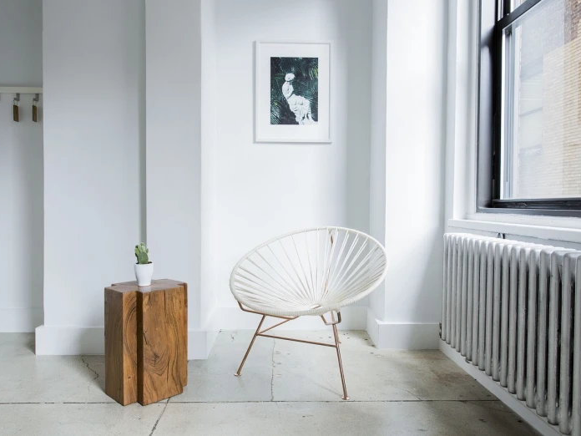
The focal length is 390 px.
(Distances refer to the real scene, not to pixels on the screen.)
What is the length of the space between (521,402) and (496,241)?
0.63 metres

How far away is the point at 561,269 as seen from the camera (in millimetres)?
1311

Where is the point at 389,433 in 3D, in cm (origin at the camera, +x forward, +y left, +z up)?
(155, -39, -84)

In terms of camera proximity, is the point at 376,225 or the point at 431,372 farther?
the point at 376,225

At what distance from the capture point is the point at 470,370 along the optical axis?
211 cm

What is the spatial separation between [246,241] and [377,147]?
1129 millimetres

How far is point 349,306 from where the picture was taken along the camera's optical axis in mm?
2836

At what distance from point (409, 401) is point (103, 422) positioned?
4.36 feet

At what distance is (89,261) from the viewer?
7.67 ft

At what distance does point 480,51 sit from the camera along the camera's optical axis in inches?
89.9

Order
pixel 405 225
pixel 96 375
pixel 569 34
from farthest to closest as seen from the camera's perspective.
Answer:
1. pixel 405 225
2. pixel 96 375
3. pixel 569 34

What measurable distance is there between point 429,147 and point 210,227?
1.50 meters

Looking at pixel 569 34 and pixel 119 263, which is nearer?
pixel 569 34

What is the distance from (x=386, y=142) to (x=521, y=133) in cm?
72

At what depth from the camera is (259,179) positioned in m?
2.84

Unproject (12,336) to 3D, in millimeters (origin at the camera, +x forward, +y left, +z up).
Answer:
(2597, 1863, -793)

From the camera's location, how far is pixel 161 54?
2261 mm

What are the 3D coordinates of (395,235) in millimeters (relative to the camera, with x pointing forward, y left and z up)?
(2488, -655, -113)

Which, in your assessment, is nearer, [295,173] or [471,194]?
[471,194]

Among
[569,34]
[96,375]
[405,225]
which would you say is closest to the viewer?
[569,34]

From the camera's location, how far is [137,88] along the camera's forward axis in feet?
7.66

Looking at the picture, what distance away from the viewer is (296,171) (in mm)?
2844

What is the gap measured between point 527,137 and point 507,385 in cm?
123
